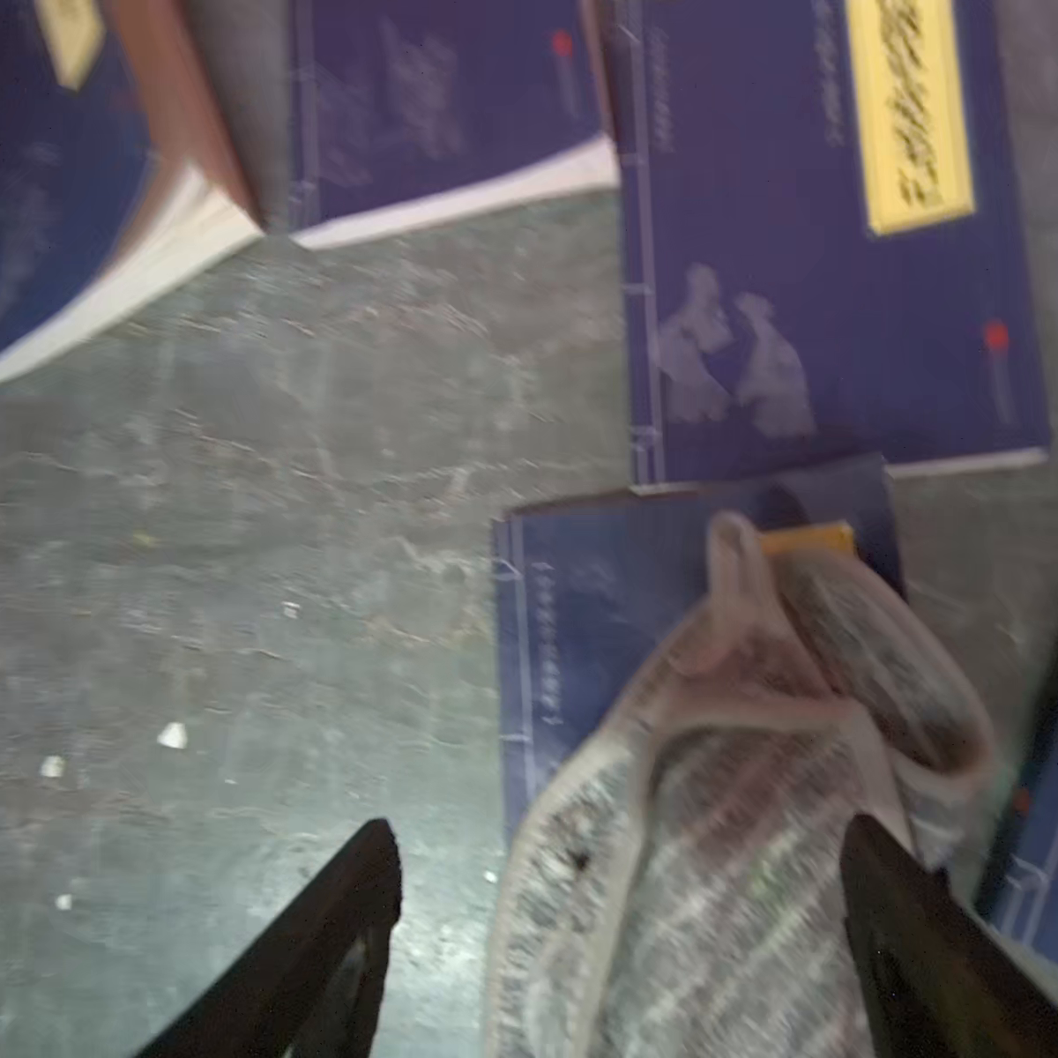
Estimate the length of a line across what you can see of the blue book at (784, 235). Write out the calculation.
True size ≈ 12.9 cm
Opposite edges: (624, 244), (1019, 222)
Apparent size = √((1019 − 624)² + (244 − 222)²) = 396 px
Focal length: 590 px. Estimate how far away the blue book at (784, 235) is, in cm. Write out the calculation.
Depth = focal length × true size ÷ apparent size = 590 × 12.9 ÷ 396 = 19.2 cm
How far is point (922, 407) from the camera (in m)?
0.191
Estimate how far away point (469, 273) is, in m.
0.235
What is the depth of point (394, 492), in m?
0.223
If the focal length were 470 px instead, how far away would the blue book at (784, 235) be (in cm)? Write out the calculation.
Depth = focal length × true size ÷ apparent size = 470 × 12.9 ÷ 396 = 15.3 cm
